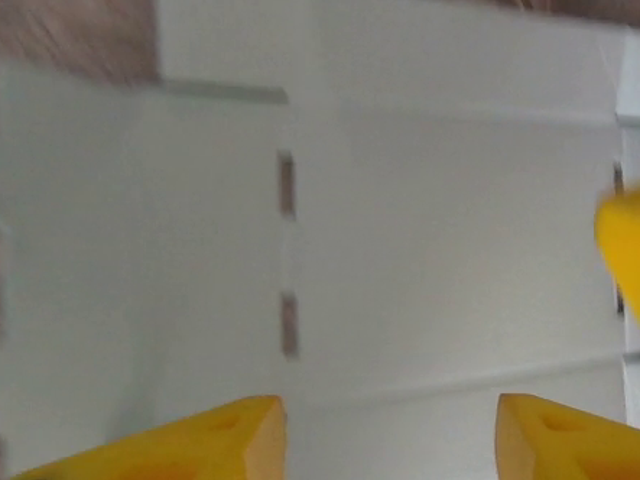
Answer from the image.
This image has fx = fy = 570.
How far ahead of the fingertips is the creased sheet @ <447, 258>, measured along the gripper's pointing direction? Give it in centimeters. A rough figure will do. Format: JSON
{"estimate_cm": 11}
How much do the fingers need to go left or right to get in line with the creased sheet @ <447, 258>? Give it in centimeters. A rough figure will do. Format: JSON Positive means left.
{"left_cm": -2}
